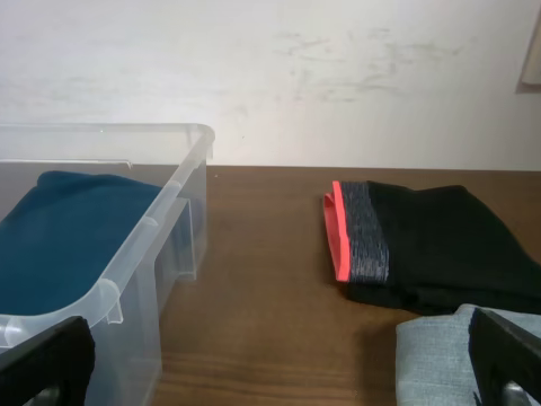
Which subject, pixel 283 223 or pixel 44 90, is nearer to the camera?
pixel 283 223

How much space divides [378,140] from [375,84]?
0.091 m

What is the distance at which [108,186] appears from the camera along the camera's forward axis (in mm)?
367

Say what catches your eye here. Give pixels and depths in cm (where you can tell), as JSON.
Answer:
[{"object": "teal garment", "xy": [44, 231], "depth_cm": 31.5}, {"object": "orange-red band", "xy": [337, 235]}]

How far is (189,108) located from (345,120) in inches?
9.96

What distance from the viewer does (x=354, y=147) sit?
60.9cm

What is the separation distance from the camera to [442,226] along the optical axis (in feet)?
1.364

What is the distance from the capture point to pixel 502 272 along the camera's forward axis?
352 millimetres

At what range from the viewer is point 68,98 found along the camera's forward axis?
1.962ft

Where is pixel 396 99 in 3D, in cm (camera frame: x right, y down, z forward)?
(19.6, -16.1, 56.9)

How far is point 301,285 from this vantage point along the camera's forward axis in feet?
1.217

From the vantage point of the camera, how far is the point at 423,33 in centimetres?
52.2

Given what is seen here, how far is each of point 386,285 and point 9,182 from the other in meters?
0.429

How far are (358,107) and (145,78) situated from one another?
341 millimetres

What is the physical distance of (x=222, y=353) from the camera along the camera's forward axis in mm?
298

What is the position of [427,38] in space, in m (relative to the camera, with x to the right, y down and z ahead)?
(0.226, -0.236, 0.525)

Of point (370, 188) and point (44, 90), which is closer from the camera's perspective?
point (370, 188)

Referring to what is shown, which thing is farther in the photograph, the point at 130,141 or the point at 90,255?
the point at 130,141
